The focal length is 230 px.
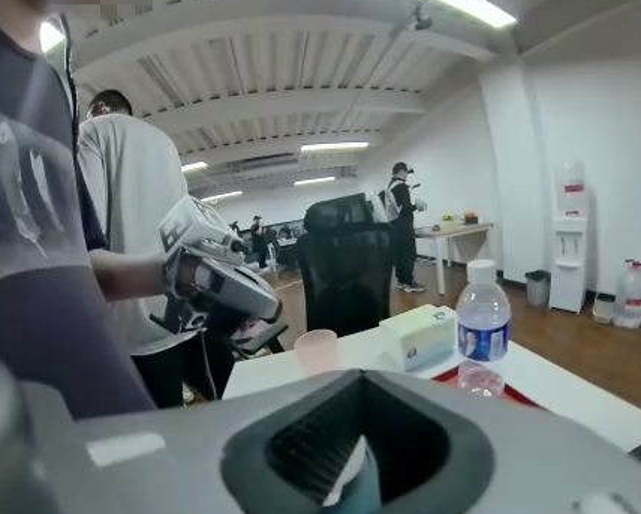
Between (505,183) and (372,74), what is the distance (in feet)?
6.852

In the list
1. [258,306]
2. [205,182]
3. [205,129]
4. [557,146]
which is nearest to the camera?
[258,306]

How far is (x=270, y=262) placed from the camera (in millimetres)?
4982

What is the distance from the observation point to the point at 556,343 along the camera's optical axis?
40.09 inches

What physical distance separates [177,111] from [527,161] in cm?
423.6

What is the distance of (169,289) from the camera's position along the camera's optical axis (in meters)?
0.240

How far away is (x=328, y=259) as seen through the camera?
3.436ft

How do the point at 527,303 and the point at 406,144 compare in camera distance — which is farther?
the point at 406,144

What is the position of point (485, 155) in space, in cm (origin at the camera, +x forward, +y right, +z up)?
(219.3, 200.7, 130.7)

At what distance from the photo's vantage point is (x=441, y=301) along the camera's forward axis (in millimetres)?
2220

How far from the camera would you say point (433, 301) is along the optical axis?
2.289 m

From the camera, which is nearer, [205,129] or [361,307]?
[361,307]

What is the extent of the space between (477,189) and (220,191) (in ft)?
16.365

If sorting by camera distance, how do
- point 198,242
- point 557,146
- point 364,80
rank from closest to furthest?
point 198,242
point 557,146
point 364,80

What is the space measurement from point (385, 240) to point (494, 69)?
2.522 meters

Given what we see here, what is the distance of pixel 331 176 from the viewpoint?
5115 mm

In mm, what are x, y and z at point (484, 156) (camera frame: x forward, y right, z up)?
(2218, 2001, 1295)

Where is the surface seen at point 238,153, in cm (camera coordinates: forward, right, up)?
(409.8, -159.6, 194.0)

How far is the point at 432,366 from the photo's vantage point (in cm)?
37.2

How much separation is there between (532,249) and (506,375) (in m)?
2.385

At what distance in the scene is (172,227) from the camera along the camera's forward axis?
10.21 inches

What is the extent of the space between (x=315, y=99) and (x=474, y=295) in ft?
11.084
